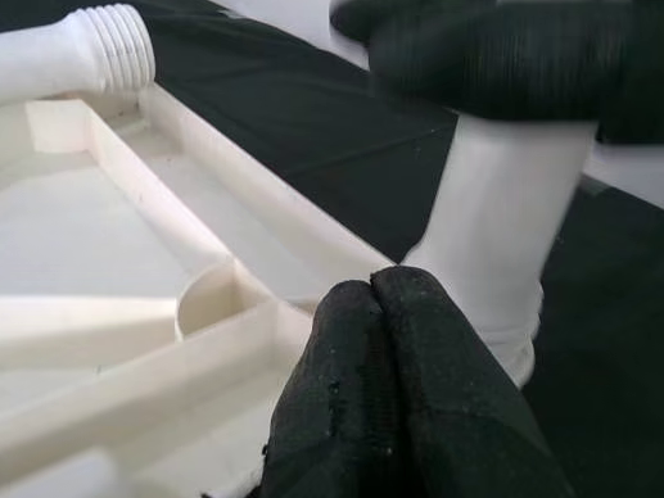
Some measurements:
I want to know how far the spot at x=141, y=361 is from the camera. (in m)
0.154

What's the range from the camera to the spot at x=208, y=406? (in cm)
16.6

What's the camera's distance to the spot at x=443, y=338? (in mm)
70

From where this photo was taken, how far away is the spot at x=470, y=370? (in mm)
65

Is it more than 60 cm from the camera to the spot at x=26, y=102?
No

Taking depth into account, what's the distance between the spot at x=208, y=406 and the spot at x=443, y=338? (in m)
0.116

